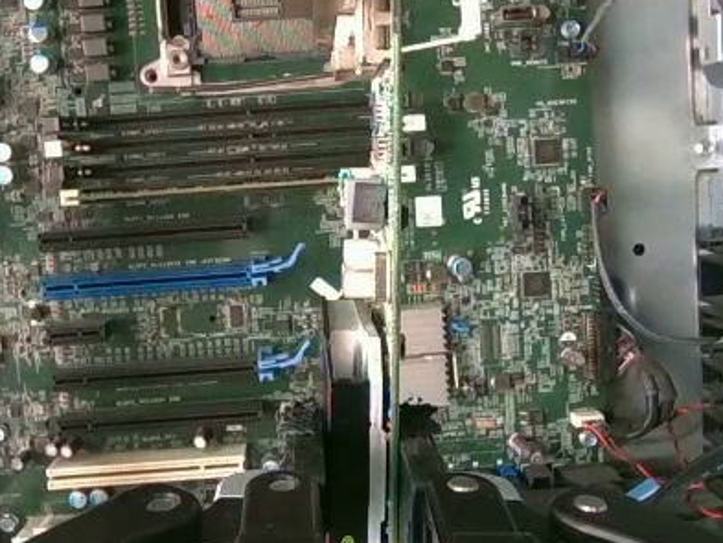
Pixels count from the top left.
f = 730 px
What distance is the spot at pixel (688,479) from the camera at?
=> 23.9 centimetres.
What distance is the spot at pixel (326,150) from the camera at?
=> 30.8 centimetres.
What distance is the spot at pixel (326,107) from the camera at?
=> 30.6 centimetres.
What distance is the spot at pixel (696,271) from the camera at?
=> 35.0 centimetres.
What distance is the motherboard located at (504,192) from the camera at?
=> 32.1 centimetres.
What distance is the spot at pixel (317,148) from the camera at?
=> 30.8 centimetres.
